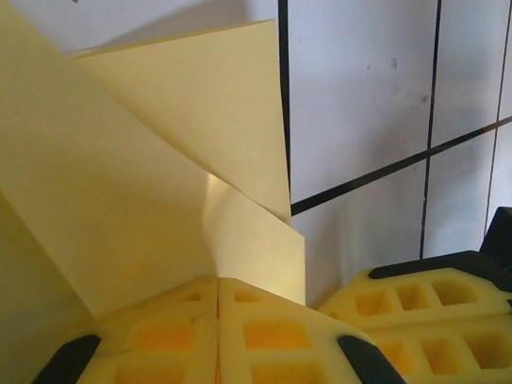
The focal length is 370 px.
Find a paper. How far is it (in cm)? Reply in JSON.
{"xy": [112, 202], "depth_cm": 7.3}
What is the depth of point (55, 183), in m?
0.066
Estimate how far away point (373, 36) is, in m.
0.128
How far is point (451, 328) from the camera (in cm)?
10.3
